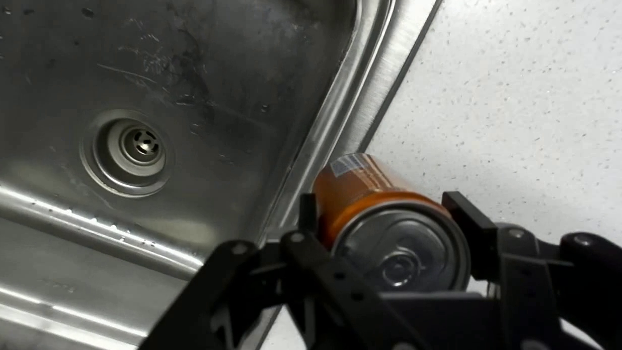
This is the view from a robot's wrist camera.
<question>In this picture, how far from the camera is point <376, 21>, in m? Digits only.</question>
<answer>0.29</answer>
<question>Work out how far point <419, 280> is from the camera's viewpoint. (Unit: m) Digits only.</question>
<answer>0.14</answer>
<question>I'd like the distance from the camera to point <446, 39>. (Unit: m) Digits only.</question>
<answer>0.29</answer>
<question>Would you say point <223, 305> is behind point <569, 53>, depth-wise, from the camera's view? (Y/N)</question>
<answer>N</answer>
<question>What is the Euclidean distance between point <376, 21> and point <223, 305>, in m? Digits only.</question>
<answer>0.26</answer>
